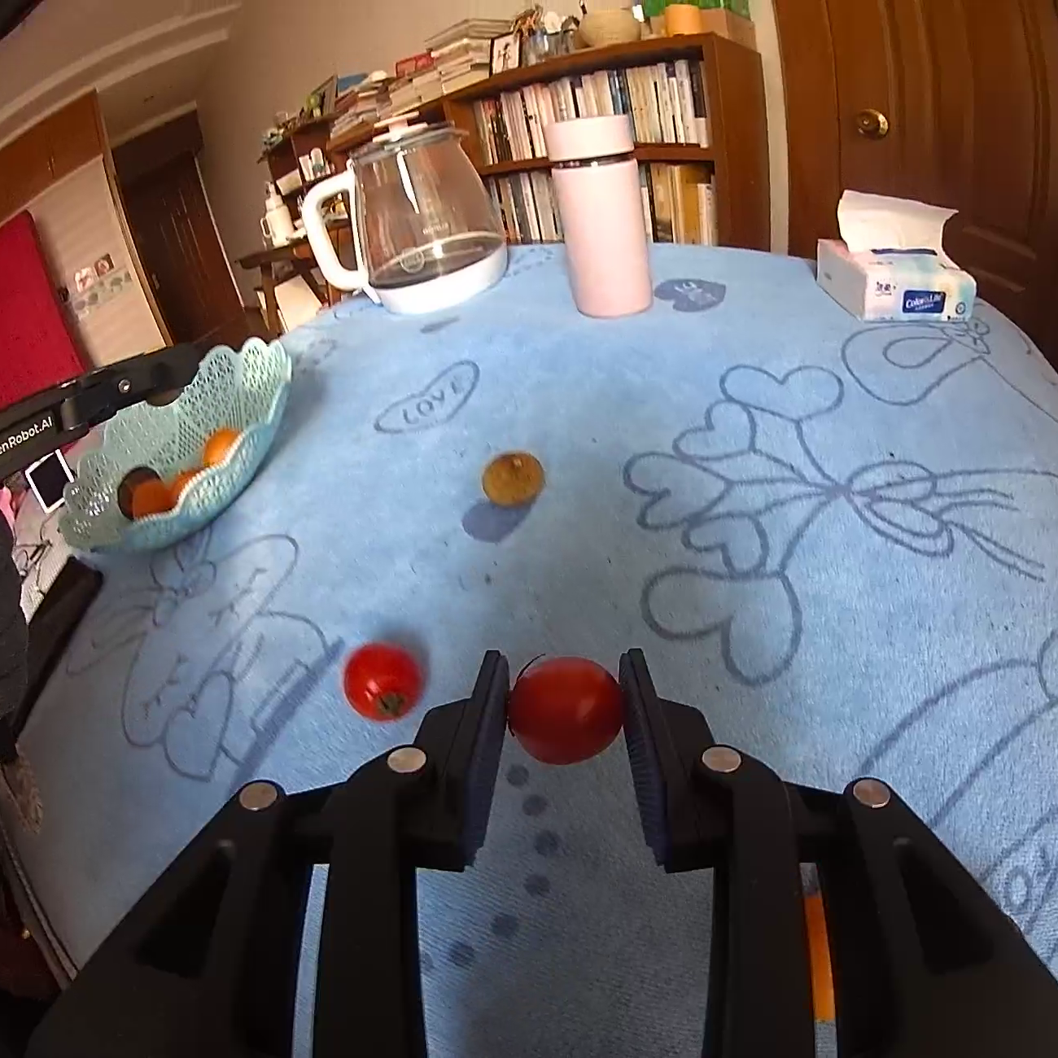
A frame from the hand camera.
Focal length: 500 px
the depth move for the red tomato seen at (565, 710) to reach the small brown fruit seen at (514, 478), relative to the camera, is farther
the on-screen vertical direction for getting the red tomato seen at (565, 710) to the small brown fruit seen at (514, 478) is up
